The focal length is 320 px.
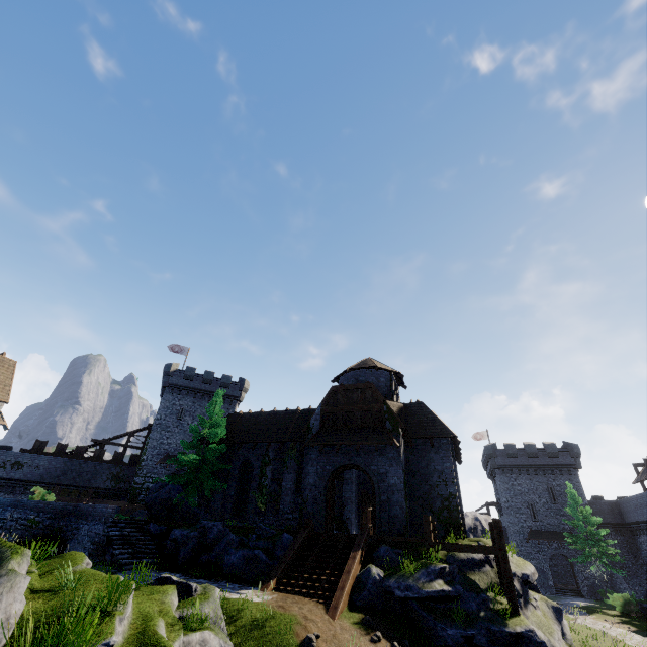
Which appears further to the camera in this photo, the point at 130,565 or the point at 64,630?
the point at 130,565

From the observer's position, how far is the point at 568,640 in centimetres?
1557

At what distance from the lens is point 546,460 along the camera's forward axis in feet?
148

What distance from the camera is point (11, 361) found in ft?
75.8

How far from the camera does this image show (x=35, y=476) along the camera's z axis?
35.1 m

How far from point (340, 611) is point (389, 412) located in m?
11.3

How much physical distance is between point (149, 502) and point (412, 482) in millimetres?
18239

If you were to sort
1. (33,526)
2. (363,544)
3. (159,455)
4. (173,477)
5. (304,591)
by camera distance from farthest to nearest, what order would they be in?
(159,455), (173,477), (33,526), (363,544), (304,591)

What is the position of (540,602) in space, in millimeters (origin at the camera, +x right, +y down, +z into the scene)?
(11133, 14300, 16609)

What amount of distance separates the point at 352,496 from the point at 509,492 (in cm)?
3109

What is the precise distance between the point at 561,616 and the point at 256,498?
1873cm

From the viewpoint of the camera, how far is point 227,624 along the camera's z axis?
31.7ft

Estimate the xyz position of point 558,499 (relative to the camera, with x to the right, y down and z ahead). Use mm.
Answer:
(31129, 23363, 42844)

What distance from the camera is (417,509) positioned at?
20344 mm

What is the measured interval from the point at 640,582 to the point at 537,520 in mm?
11646

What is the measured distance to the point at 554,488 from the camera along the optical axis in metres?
43.6

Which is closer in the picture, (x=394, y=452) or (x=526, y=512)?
(x=394, y=452)

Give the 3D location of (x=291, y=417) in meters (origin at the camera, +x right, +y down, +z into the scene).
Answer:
(-2.75, 8.08, 27.94)

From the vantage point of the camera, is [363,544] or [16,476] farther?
[16,476]

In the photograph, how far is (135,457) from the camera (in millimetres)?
41094

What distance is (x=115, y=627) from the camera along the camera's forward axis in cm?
620

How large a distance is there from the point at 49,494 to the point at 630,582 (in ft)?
198

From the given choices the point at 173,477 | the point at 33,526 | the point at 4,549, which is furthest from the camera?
the point at 173,477
